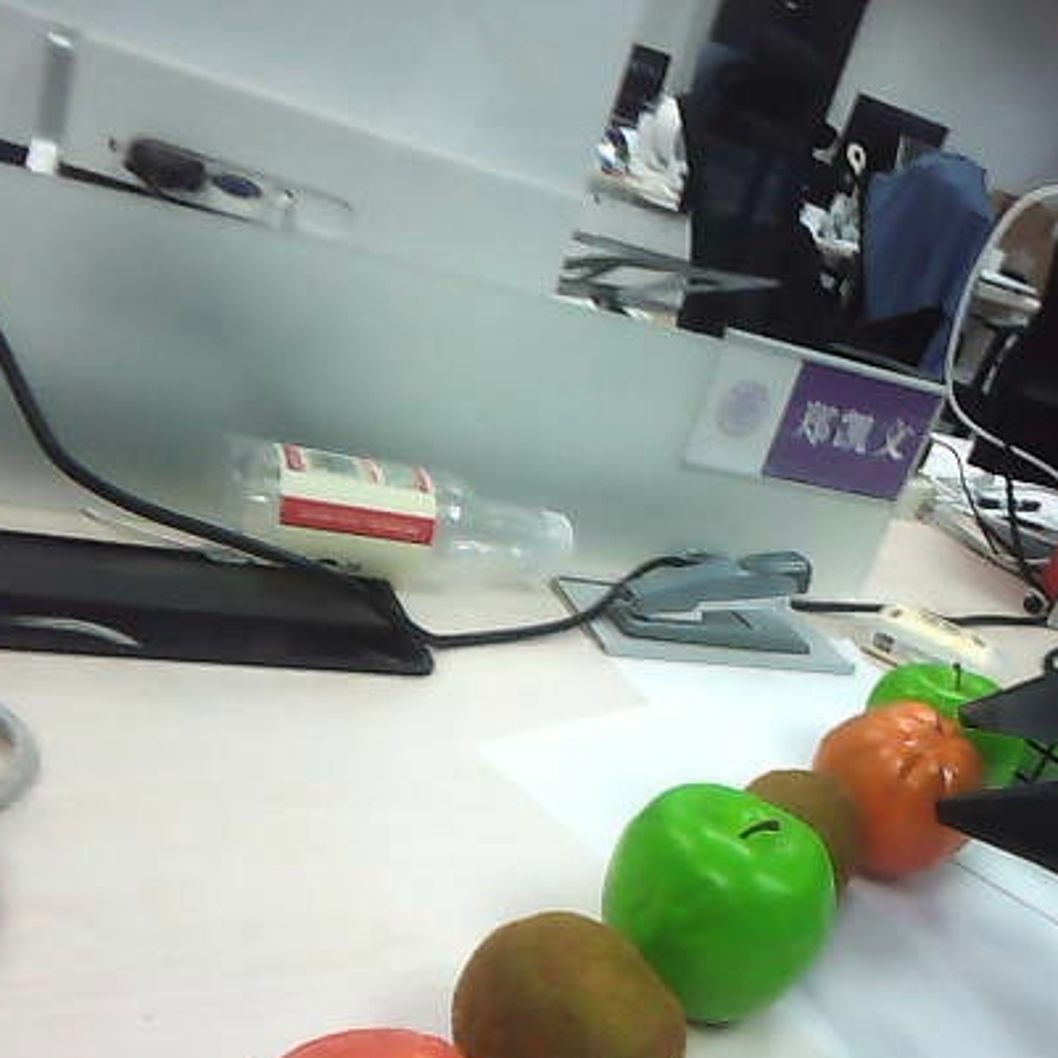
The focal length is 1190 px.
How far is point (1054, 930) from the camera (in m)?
0.557
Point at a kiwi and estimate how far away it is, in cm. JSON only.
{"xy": [563, 1014], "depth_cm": 34.0}
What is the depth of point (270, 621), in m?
0.564
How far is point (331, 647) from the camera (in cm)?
57.3
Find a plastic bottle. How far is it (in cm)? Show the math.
Location: (394, 521)
Opposite edges: (230, 492), (568, 551)
Size in pixels = sqrt((568 - 230)^2 + (551 - 492)^2) = 343 px
Physical size ≈ 19.5 cm
Distance from the camera = focal length * physical size / size in pixels = 1190 * 19.5 / 343 = 67.7 cm
